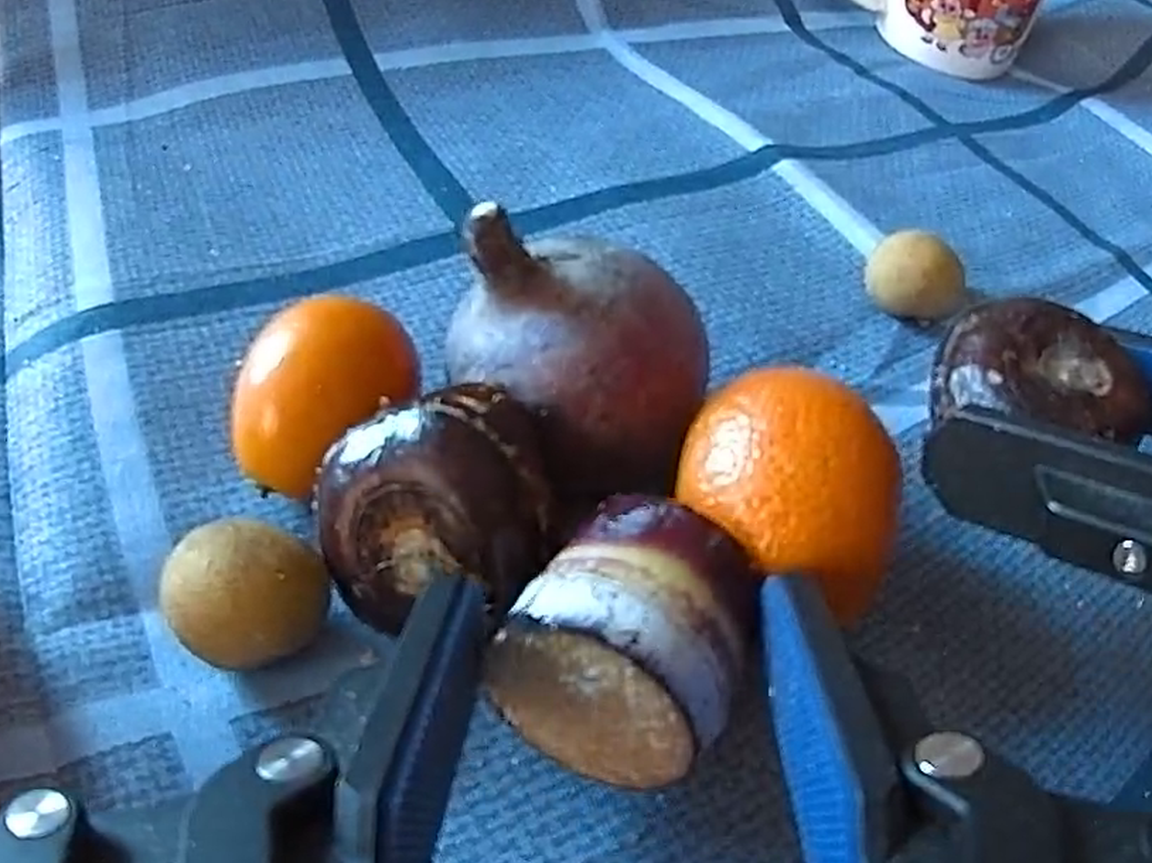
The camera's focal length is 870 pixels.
How wide is the small orange fruit @ column 788, row 456 from the gripper's point of view?
38 mm wide.

Depth of the small tan fruit @ column 238, row 590 from the viewer?
I'd say 125 mm.

The small orange fruit @ column 788, row 456 to the small tan fruit @ column 238, row 590, how far?
I'd say 89 mm.

what is distance of the small orange fruit @ column 788, row 456 to the camera
I'd say 131 mm.

